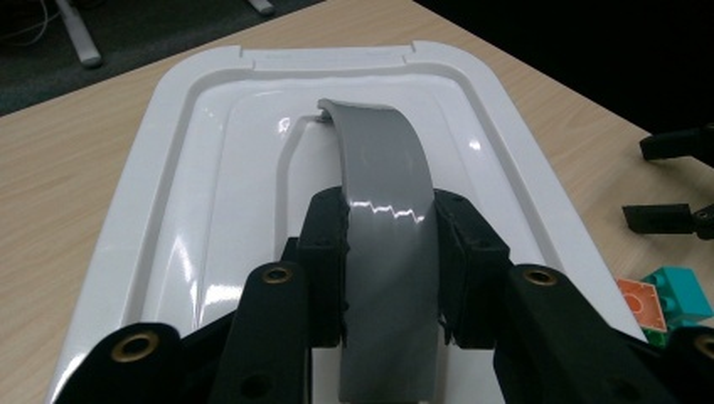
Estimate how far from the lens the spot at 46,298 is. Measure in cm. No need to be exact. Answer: About 24cm.
